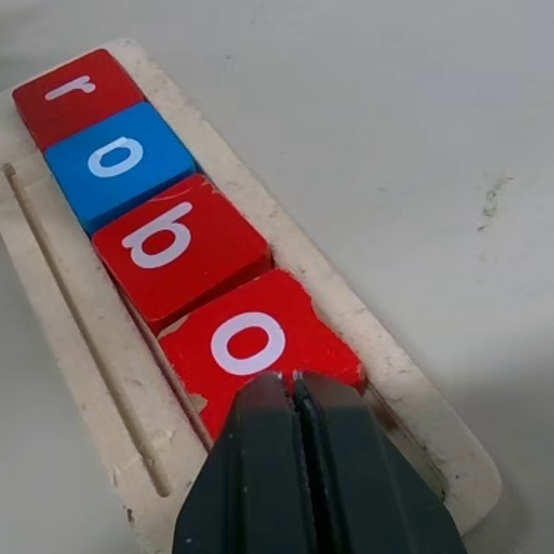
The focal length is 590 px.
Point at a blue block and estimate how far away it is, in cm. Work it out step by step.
Pixel: (110, 168)
Edges: (66, 193), (171, 130)
Size in pixels = sqrt((171 - 66)^2 + (193 - 130)^2) = 122 px
Real size ≈ 3.0 cm
Distance from the camera = focal length * real size / size in pixels = 590 * 3.0 / 122 = 14.5 cm
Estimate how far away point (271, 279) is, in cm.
11.4
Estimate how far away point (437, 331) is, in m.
0.116
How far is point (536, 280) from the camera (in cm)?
11.7
